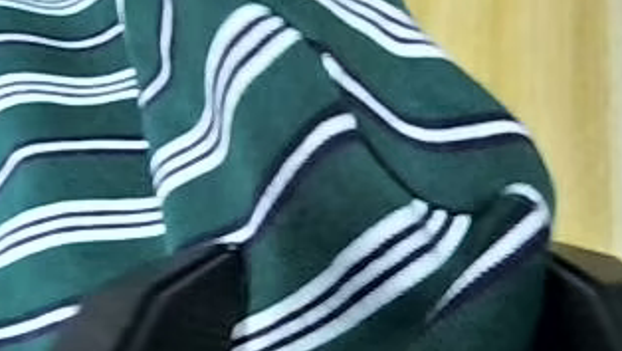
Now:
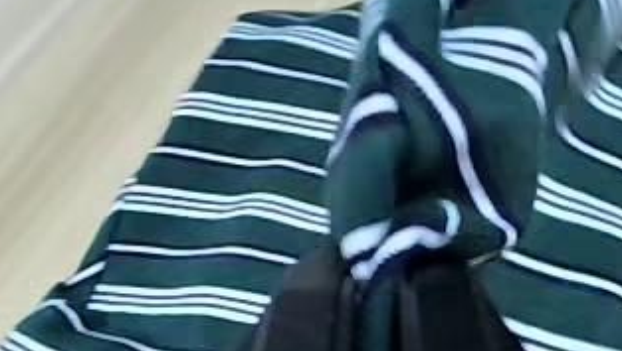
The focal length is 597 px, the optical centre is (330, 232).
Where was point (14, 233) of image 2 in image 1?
out of view
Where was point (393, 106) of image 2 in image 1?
moved
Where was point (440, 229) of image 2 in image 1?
moved
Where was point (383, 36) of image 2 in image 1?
moved
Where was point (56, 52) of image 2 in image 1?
out of view
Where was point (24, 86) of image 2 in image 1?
out of view
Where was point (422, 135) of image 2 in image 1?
moved
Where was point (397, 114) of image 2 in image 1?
moved
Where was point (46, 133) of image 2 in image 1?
out of view
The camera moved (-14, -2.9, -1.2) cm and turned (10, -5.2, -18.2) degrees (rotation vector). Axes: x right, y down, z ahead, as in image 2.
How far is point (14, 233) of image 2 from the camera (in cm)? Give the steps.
Same point in image 1: out of view, so can't triangulate
Estimated depth ≈ 26.3 cm
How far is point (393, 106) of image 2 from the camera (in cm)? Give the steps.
Same point in image 1: it moved, so can't triangulate
Estimated depth ≈ 8.8 cm
